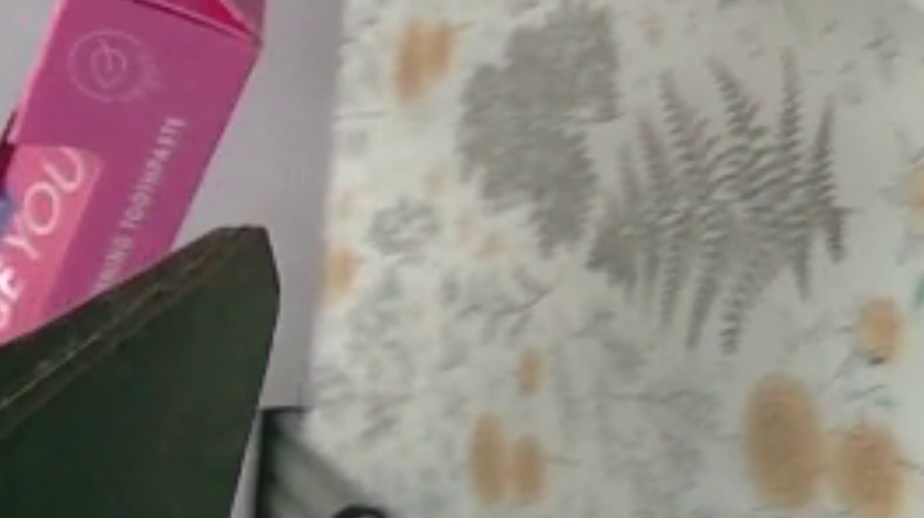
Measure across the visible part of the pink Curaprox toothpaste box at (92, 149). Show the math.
True size ≈ 3.3 cm
Edges: (14, 116), (194, 194)
Apparent size = √((194 - 14)² + (194 - 116)²) = 196 px
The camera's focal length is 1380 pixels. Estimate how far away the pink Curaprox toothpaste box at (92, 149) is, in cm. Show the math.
Depth = focal length · true size / apparent size = 1380 · 3.3 / 196 = 23.2 cm
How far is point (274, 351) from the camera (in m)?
0.88
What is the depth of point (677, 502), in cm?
46.1
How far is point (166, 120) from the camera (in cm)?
23.6
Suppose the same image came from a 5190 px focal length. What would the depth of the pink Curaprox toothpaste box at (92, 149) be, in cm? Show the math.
Depth = focal length · true size / apparent size = 5190 · 3.3 / 196 = 87.4 cm
